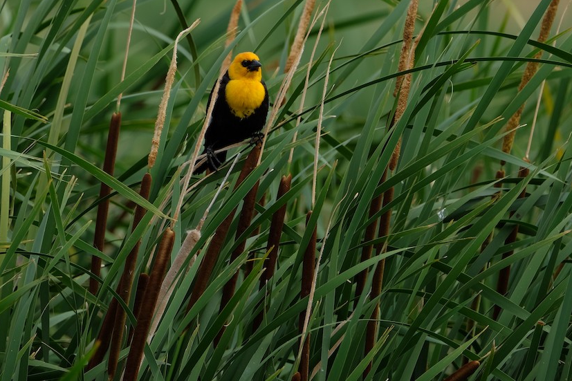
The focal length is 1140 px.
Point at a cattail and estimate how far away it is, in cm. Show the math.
Position in the image: (104, 200)
Endpoints: (93, 293), (116, 112)
Size in the image = √((116 - 93)² + (293 - 112)²) = 182 px
Actual size ≈ 32.5 cm
Depth = focal length · actual size / size in the image = 1140 · 32.5 / 182 = 203.6 cm
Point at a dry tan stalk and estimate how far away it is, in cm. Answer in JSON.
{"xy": [409, 40], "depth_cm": 191.0}
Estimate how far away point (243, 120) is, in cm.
297.3
